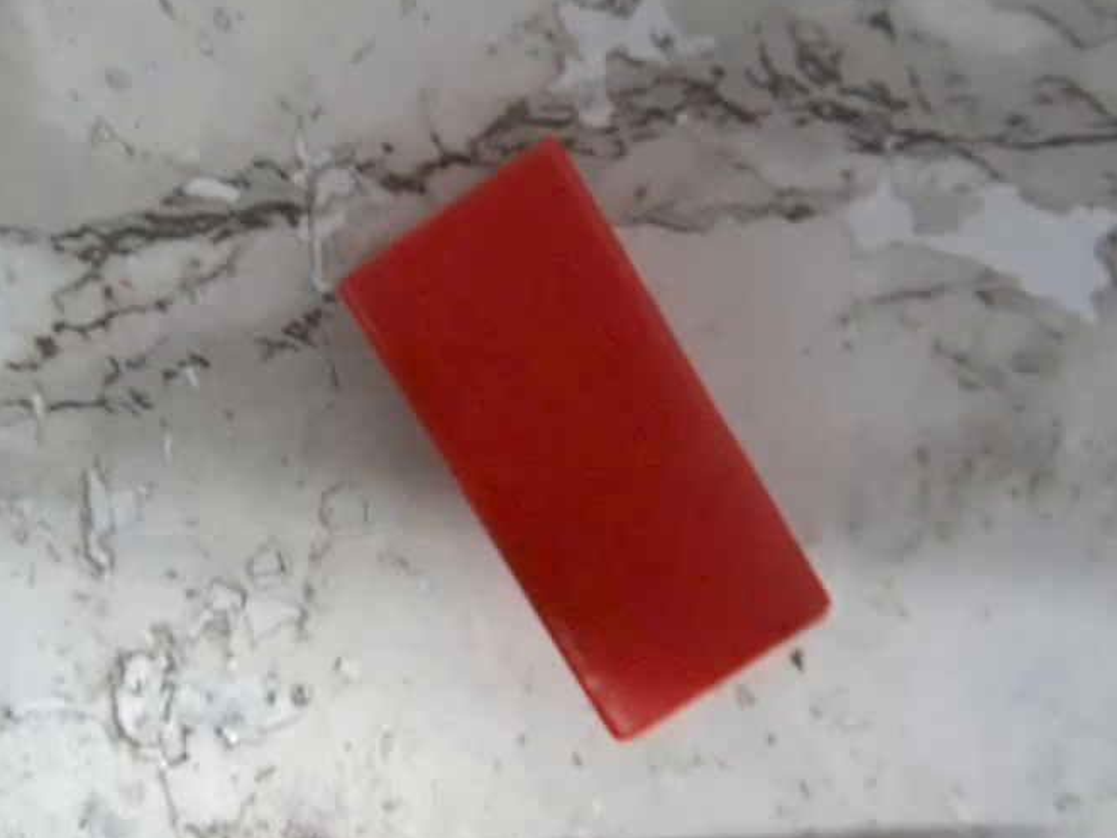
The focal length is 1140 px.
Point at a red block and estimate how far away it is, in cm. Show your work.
Location: (511, 322)
Opposite edges: (443, 208), (731, 674)
Apparent size = √((731 − 443)² + (674 − 208)²) = 548 px
Actual size ≈ 6.0 cm
Distance from the camera = focal length × actual size / apparent size = 1140 × 6.0 / 548 = 12.5 cm
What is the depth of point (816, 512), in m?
0.144
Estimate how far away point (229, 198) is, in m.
0.141
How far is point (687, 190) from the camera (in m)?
0.140
